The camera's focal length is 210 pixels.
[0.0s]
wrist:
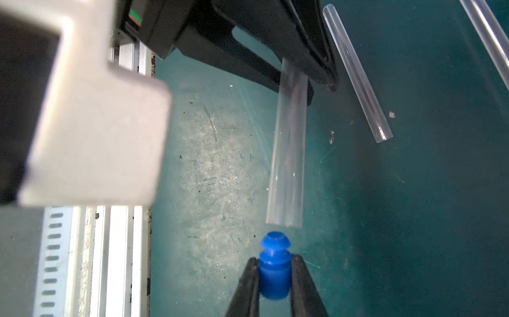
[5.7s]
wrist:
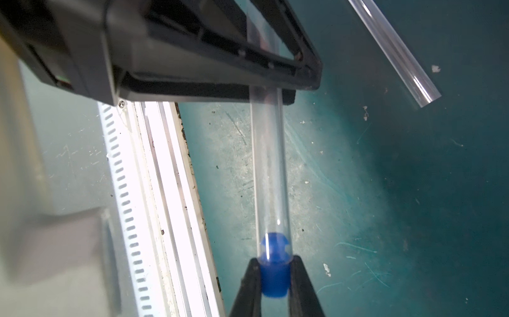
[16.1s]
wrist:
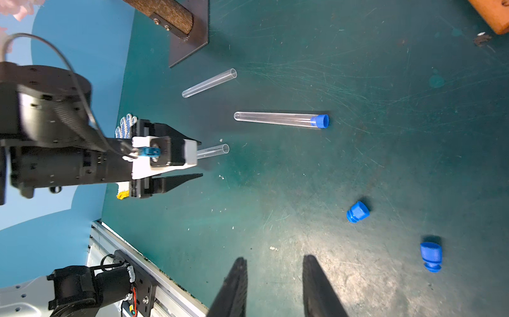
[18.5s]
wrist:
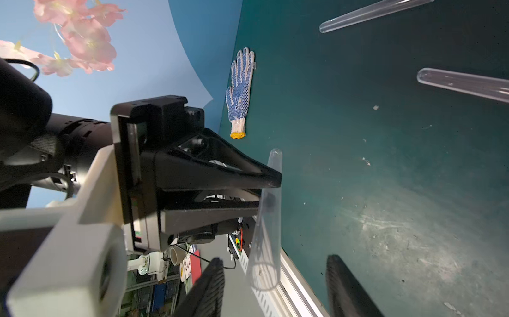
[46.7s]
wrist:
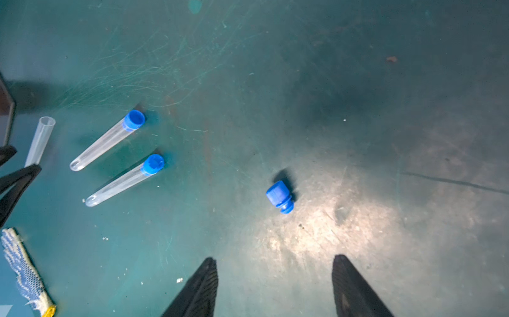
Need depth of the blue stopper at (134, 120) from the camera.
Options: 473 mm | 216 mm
216 mm
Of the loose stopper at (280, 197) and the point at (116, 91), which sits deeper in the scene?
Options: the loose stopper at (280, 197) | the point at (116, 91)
the point at (116, 91)
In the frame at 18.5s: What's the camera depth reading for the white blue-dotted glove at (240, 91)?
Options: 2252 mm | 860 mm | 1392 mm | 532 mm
532 mm
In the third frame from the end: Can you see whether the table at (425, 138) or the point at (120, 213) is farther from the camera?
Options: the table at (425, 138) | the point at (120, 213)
the point at (120, 213)
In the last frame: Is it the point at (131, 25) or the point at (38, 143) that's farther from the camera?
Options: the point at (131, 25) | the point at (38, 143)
the point at (38, 143)
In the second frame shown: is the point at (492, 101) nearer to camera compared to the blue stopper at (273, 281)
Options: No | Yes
No
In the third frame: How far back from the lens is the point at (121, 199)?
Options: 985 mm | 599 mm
599 mm
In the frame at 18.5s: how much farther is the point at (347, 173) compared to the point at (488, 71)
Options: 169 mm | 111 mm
111 mm
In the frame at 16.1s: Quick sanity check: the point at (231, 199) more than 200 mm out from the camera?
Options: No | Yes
Yes
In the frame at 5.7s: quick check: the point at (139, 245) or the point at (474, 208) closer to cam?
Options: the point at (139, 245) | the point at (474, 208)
the point at (474, 208)
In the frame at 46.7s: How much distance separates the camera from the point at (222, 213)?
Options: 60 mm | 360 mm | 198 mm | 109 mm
198 mm
